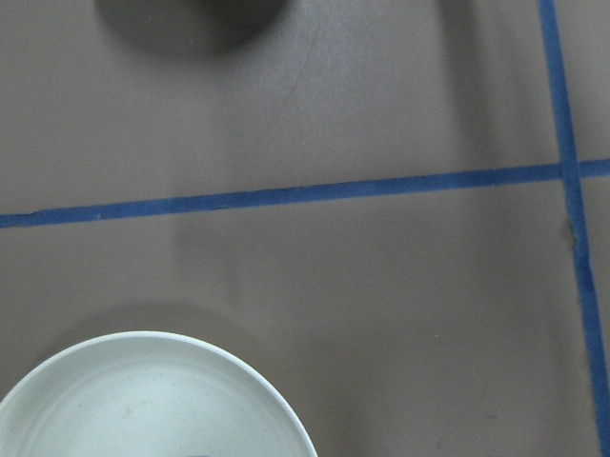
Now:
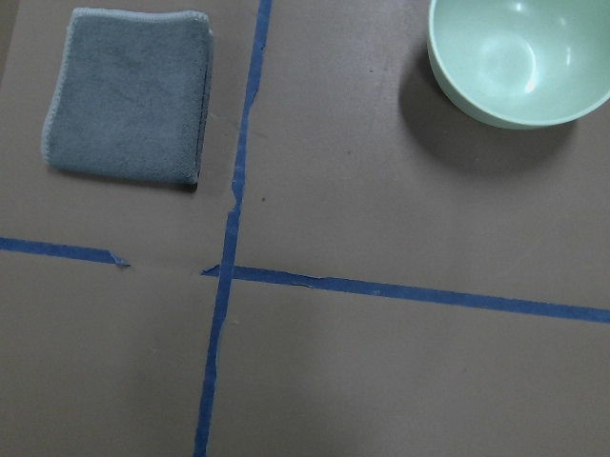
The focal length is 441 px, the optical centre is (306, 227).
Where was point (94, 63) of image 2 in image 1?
out of view
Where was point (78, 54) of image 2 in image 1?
out of view
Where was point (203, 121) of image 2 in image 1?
out of view
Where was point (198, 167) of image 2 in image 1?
out of view
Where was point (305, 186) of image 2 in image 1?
out of view
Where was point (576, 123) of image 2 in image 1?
out of view
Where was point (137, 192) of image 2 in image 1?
out of view
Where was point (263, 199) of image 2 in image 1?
out of view
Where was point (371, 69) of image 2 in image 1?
out of view
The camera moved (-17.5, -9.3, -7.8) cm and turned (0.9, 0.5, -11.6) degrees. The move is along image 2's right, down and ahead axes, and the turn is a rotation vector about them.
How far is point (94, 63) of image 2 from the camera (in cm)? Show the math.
In image 1: out of view, so can't triangulate
Depth ≈ 33.6 cm
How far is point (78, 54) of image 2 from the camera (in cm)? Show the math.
In image 1: out of view, so can't triangulate
Depth ≈ 33.7 cm
